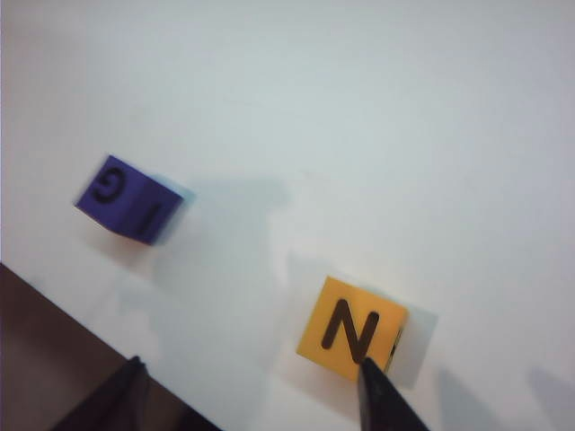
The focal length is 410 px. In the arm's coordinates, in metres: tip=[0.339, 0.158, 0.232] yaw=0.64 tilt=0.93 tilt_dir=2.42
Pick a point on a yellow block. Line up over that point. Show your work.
Yellow block: pixel (352, 329)
Where the gripper would land: (350, 370)
Error right in the picture ≈ 0.002 m
Error up in the picture ≈ 0.022 m
Picture right, in the arm's axes = (cos(yaw), sin(yaw)) = (cos(0.64), sin(0.64)) = (0.802, 0.597)
Picture up, in the arm's axes = (-sin(yaw), cos(yaw)) = (-0.597, 0.802)
Move = error right × picture right + error up × picture up = 0.002 × (0.802, 0.597) + 0.022 × (-0.597, 0.802) = (-0.012, 0.019) m
Target = tip + move = (0.339, 0.158) + (-0.012, 0.019) = (0.327, 0.177) m
Length of the move = √((-0.012)² + 0.019²) = 0.022 m
Lined up before moving (within 0.02 m)? 0.022 ≥ 0.02, so no
